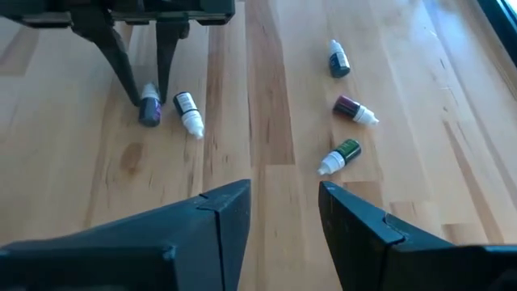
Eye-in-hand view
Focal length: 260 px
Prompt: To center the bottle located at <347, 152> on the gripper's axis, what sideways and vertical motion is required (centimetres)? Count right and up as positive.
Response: [6.9, -3.8]

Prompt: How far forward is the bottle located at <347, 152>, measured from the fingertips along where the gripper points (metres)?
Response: 0.136

